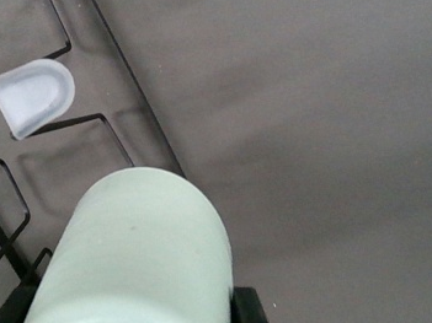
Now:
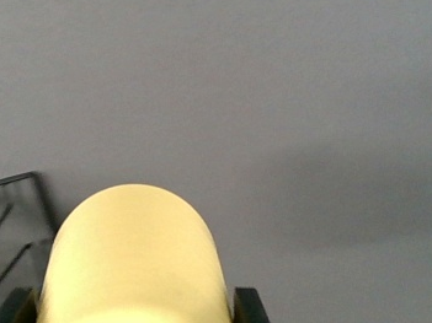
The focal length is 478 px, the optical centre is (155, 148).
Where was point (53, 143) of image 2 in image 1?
out of view
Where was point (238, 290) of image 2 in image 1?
on the gripper
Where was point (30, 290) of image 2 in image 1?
on the gripper
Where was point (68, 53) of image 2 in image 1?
out of view
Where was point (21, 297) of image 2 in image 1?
on the gripper
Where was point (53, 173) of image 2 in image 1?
out of view
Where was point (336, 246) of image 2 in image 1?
out of view
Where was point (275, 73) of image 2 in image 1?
out of view
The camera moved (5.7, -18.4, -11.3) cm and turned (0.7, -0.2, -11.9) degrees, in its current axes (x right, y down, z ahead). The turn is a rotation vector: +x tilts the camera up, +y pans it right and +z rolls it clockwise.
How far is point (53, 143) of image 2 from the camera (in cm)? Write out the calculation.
Match in image 1: out of view, so can't triangulate
Estimated depth ≈ 38.3 cm
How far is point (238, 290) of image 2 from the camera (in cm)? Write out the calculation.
Match in image 1: it moves with the camera, so can't triangulate
Estimated depth ≈ 15.4 cm
